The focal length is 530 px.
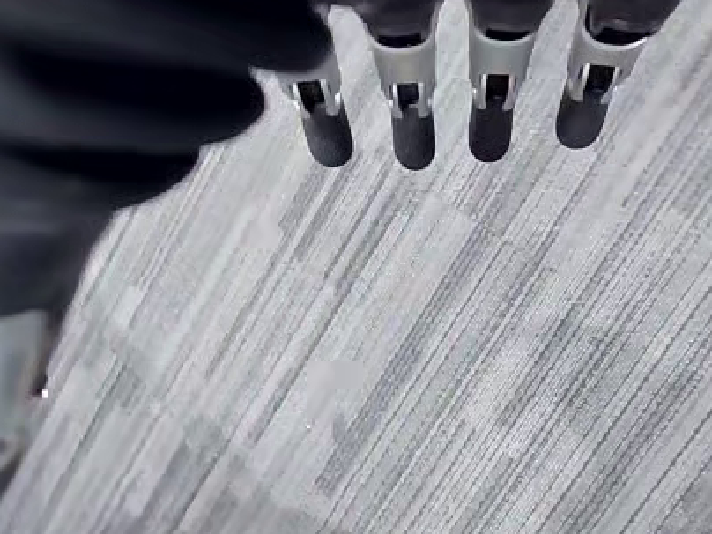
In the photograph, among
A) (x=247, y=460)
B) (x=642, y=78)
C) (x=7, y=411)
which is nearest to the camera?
(x=7, y=411)

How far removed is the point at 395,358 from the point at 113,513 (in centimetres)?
55.1

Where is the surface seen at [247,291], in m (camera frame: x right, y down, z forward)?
(-0.154, 0.035, 0.790)

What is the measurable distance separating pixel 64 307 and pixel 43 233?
0.091 ft

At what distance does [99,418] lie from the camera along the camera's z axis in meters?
0.927

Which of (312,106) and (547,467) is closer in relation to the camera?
(312,106)

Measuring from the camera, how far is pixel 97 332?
0.939 m

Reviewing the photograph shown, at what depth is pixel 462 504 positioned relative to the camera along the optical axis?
2.061 ft

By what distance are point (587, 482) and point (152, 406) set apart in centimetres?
63.7

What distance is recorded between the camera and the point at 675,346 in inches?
20.69

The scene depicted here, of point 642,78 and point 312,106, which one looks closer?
point 312,106

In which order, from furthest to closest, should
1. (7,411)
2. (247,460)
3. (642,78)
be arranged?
(247,460) → (642,78) → (7,411)

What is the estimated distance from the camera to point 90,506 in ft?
3.023

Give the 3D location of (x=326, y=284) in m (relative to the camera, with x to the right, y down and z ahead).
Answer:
(-0.038, 0.023, 0.728)

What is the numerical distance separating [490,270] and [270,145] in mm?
377

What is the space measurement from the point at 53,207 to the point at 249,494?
0.760 meters

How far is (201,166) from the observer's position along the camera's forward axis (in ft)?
2.782

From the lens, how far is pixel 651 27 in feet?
0.317

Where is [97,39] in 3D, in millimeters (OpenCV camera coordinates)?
(-29, -26, 63)

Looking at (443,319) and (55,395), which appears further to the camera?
(55,395)

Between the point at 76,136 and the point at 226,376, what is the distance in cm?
76.0

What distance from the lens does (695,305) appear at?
1.701 ft

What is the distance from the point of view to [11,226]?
0.086 meters
